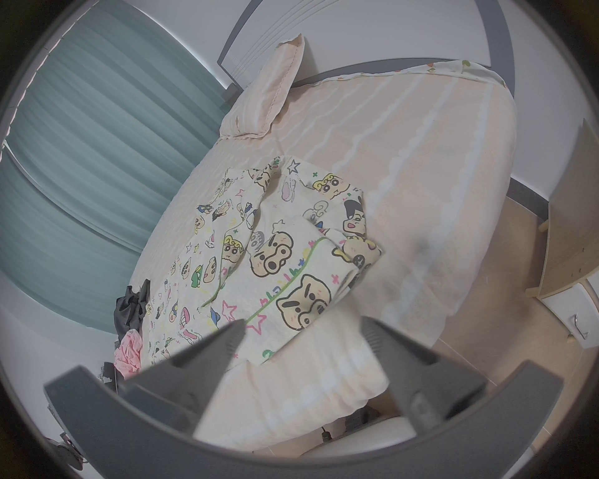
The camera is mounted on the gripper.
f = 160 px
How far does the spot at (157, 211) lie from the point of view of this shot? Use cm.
Around 121.4 centimeters.

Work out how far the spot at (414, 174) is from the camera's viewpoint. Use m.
Around 0.151 meters.

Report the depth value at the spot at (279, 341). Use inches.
Around 5.0 inches.

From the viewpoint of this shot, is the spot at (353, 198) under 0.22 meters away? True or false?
True.

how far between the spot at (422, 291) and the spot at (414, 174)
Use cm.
Around 12.6 centimeters.

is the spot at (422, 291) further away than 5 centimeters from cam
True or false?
True.

